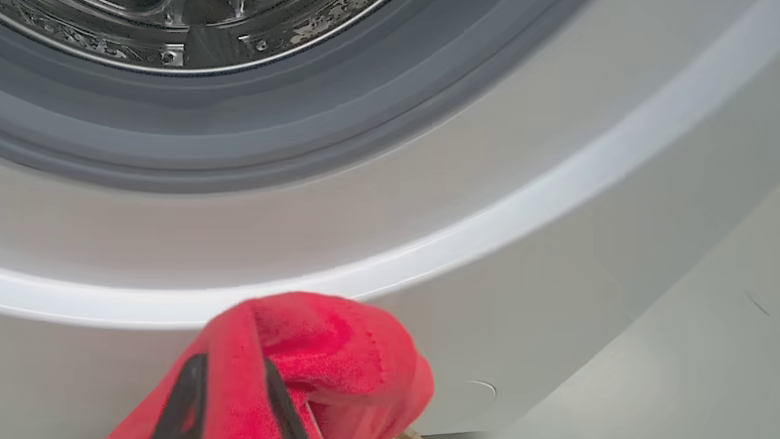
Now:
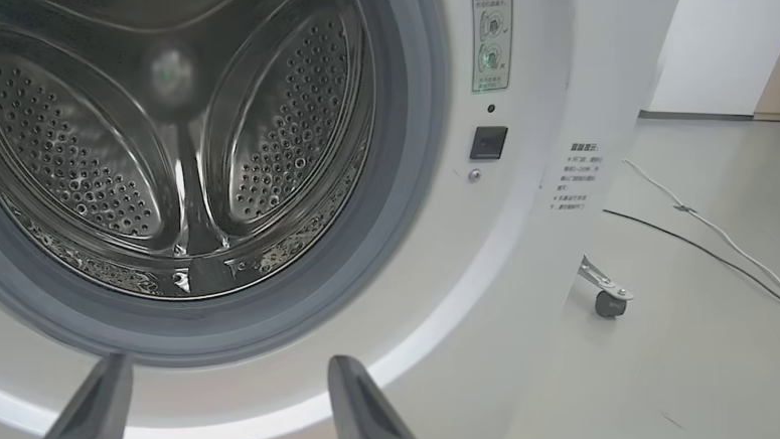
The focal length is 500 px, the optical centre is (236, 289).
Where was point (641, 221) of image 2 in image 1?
hidden
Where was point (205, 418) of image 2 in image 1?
[199, 266]
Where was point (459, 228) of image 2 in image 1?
out of view
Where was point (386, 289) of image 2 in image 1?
[542, 74]
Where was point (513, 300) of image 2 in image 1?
[750, 118]
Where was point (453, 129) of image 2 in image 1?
out of view
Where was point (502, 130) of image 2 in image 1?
out of view
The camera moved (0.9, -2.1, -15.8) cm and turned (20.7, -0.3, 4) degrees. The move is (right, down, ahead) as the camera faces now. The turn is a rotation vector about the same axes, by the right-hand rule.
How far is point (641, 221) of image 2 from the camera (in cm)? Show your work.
Match in image 1: hidden, so can't triangulate
Estimated depth ≈ 142.9 cm
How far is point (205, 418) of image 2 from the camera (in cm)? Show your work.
Match in image 1: (199, 266)
Lens distortion: small
Corrected for the turn = (199, 266) rotated by (-20.7, 0.3, -4) degrees = (205, 455)
Disparity in y = 455 - 418 = 37 px
Pixels from centre = 455 - 289 = 166 px
Depth = (focal length * move down - pixels from centre * move ahead) / disparity = (500 * (-2.1) - 166 * (-15.8)) / 37 = (-1050 - (-2622.8)) / 37 = 1572.8 / 37 = 42.5 cm
